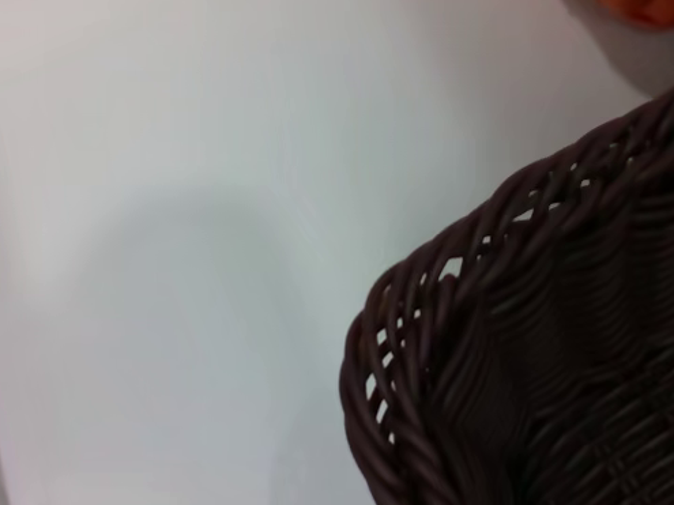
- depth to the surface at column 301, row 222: 281 mm
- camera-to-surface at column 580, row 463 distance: 235 mm
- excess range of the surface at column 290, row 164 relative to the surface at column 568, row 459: 51 mm
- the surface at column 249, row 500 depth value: 260 mm
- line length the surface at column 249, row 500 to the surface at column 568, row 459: 98 mm
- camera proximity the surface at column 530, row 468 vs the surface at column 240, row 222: the surface at column 530, row 468
